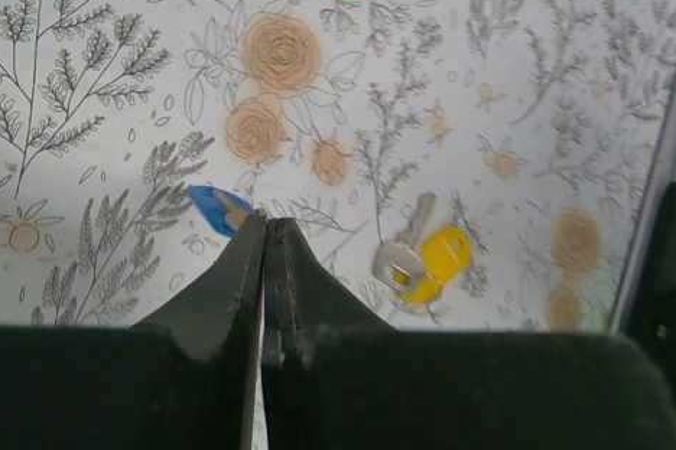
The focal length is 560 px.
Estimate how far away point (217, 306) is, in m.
0.09
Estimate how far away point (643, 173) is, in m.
0.35
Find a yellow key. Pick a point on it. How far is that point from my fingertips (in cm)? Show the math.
Where the fingertips would meet: pixel (262, 229), depth ~ 14.9 cm
Yellow key: pixel (444, 253), depth ~ 28.1 cm
Forward = object depth - fingertip depth = 28.1 - 14.9 = 13.2 cm
Right of the fingertips ~ 8.8 cm
Down from the fingertips ~ 2.9 cm
Straight-line distance = sqrt(forward**2 + right**2 + down**2) = sqrt(13.2**2 + 8.8**2 + 2.9**2) = 16.1 cm
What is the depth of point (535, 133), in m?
0.32
